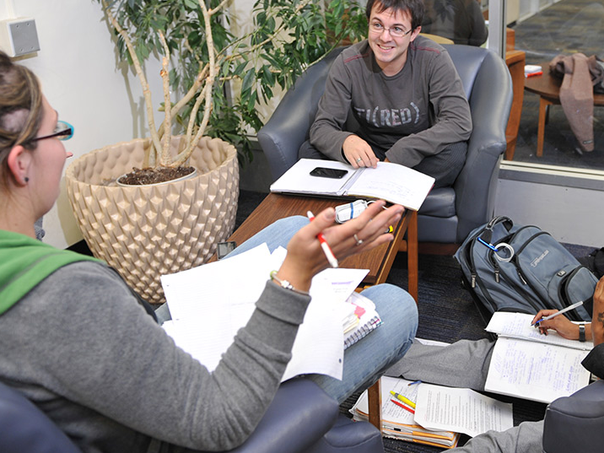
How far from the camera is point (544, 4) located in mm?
3105

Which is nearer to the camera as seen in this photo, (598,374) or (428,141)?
(598,374)

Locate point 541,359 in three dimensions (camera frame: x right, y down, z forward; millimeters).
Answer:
(744, 415, 2081)

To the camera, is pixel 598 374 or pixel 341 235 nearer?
pixel 341 235

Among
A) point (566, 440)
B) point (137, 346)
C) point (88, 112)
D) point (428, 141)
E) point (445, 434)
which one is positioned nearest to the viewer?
point (137, 346)

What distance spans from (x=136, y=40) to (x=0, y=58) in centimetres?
221

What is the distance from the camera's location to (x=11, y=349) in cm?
94

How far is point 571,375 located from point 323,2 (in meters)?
2.23

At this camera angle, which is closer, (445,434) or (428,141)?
(445,434)

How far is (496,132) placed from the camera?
2.65m

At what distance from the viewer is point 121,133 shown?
3.33m

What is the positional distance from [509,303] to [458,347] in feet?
0.96

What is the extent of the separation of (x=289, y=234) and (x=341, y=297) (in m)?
0.35

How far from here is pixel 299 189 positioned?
2391 millimetres

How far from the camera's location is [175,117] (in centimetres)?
334

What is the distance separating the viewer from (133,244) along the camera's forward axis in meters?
2.64

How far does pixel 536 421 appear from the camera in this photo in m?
1.99

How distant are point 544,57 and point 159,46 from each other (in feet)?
5.94

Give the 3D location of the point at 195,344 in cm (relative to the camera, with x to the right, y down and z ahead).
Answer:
(-20, 23, 130)

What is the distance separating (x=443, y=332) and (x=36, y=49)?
198 centimetres

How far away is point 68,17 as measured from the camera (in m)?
2.94

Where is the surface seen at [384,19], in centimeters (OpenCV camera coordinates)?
(33, -82, 268)

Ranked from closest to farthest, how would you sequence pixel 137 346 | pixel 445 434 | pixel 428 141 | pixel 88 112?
pixel 137 346
pixel 445 434
pixel 428 141
pixel 88 112
